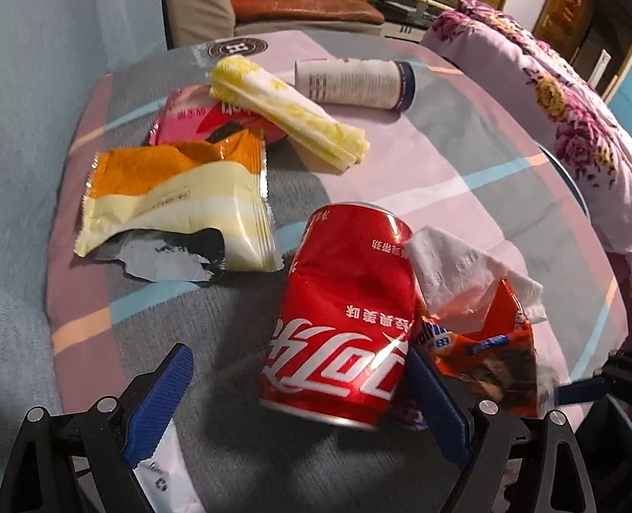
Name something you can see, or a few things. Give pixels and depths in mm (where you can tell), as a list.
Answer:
- torn orange snack wrapper [487,360]: 99 mm
- folded yellow-white napkin [290,108]: 179 mm
- floral bedspread [579,126]
- dented red cola can [345,322]: 103 mm
- orange-and-cream foil packet [176,203]: 142 mm
- crumpled white tissue [455,268]: 113 mm

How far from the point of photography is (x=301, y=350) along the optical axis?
0.320 ft

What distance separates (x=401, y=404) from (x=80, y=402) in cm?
17.3

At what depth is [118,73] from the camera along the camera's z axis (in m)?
0.264

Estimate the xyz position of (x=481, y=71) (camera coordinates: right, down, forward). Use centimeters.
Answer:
(47.5, -52.4, 56.4)

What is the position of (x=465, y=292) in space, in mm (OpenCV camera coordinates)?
(69, 16, 117)

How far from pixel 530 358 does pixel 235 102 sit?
0.755ft

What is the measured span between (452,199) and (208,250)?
187mm

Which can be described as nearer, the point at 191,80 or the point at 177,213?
the point at 177,213

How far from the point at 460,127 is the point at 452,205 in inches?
5.40

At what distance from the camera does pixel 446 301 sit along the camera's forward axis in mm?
119

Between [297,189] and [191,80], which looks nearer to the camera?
[297,189]

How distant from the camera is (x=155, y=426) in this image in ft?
0.218

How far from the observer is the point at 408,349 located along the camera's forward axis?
106 millimetres

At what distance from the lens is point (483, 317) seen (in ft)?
0.386

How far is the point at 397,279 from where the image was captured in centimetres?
11.3

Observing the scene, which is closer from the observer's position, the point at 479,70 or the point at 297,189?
the point at 297,189

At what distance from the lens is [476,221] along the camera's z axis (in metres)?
0.204
